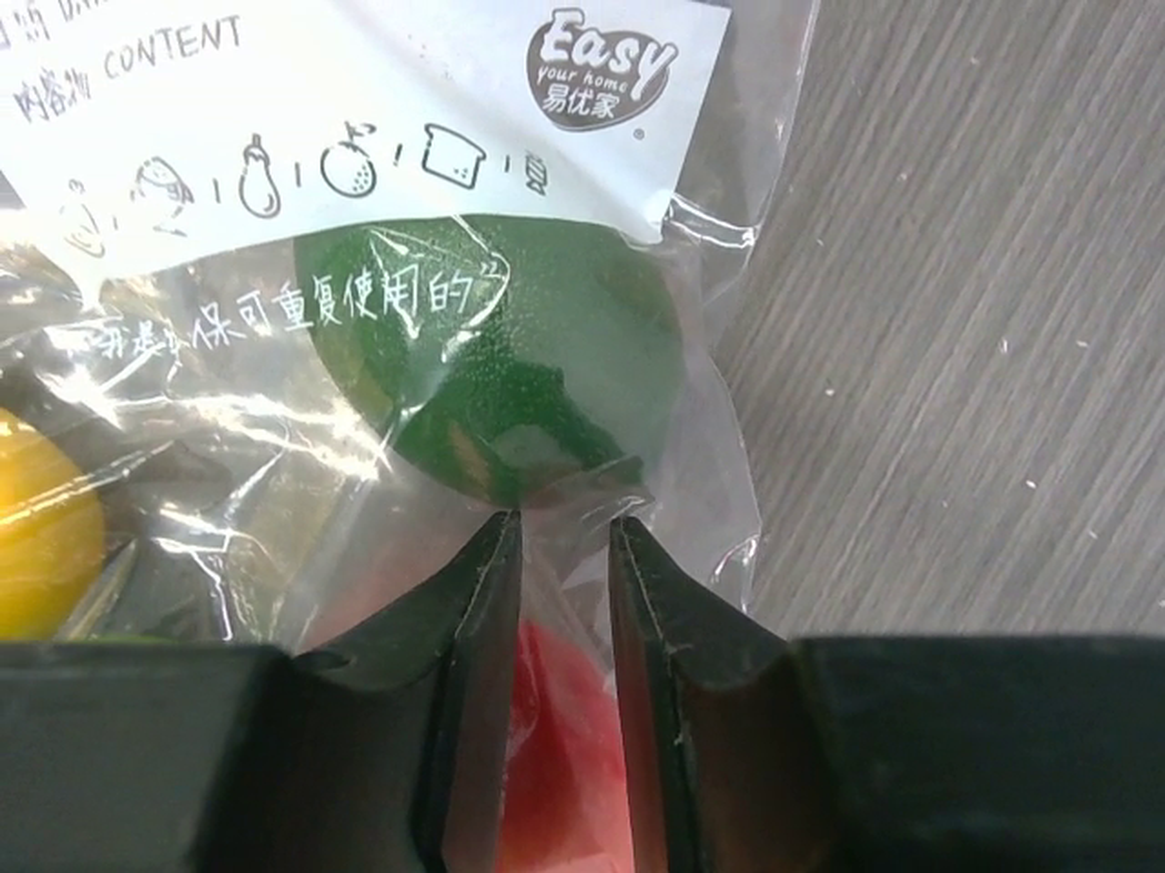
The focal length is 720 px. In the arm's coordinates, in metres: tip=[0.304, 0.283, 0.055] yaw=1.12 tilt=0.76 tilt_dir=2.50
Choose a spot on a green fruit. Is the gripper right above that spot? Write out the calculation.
Green fruit: pixel (506, 350)
Going straight down, the gripper lands at: (561, 528)
Error right in the image ≈ -0.012 m
Error up in the image ≈ 0.037 m
Image right, in the arm's axes = (cos(yaw), sin(yaw)) = (cos(1.12), sin(1.12)) = (0.436, 0.900)
Image up, in the arm's axes = (-sin(yaw), cos(yaw)) = (-0.900, 0.436)
Move = error right · image right + error up · image up = -0.012 · (0.436, 0.900) + 0.037 · (-0.900, 0.436) = (-0.039, 0.005) m
Target = tip + move = (0.304, 0.283) + (-0.039, 0.005) = (0.265, 0.288) m
Length of the move = √((-0.039)² + 0.005²) = 0.039 m
Lined up (within 0.02 m)? 0.039 ≥ 0.02, so no
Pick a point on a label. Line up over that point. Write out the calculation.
Label: pixel (179, 131)
Going straight down, the gripper lands at: (561, 528)
Error right in the image ≈ -0.066 m
Error up in the image ≈ 0.074 m
Image right, in the arm's axes = (cos(yaw), sin(yaw)) = (cos(1.12), sin(1.12)) = (0.436, 0.900)
Image up, in the arm's axes = (-sin(yaw), cos(yaw)) = (-0.900, 0.436)
Move = error right · image right + error up · image up = -0.066 · (0.436, 0.900) + 0.074 · (-0.900, 0.436) = (-0.095, -0.027) m
Target = tip + move = (0.304, 0.283) + (-0.095, -0.027) = (0.209, 0.256) m
Length of the move = √((-0.095)² + (-0.027)²) = 0.099 m
Lined up before the move (within 0.02 m)? 0.099 ≥ 0.02, so no
